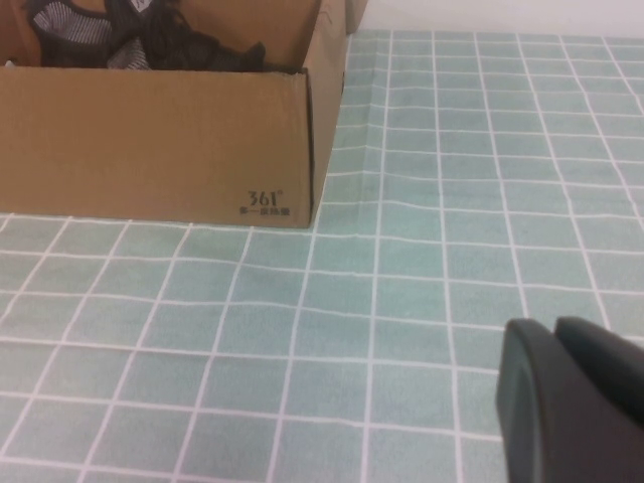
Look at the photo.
the shoes seen at (x=132, y=36)/the box seen at (x=151, y=140) closer to camera: The box
the point at (x=138, y=316)/the point at (x=104, y=238) closer to camera: The point at (x=138, y=316)
viewer distance to the point at (x=191, y=246): 17.1 inches
measured depth of the point at (x=58, y=185): 17.2 inches
the point at (x=567, y=199) depth (from camera): 18.1 inches
